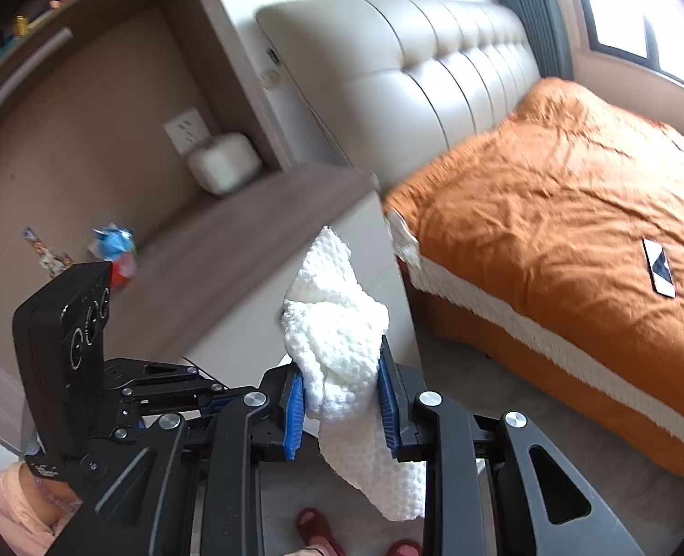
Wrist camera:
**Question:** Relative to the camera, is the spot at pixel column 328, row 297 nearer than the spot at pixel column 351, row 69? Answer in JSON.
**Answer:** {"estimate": true}

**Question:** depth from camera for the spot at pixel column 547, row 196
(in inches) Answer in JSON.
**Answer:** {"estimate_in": 23.0}

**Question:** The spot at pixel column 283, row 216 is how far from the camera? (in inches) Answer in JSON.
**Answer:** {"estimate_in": 14.0}

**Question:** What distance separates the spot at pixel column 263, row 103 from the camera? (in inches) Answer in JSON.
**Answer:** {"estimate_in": 15.5}

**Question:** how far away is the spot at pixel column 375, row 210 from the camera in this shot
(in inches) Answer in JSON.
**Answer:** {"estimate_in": 15.5}

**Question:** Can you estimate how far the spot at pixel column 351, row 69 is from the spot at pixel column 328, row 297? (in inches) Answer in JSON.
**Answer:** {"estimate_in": 24.8}

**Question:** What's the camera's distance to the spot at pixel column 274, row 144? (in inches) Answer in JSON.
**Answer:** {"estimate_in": 17.4}

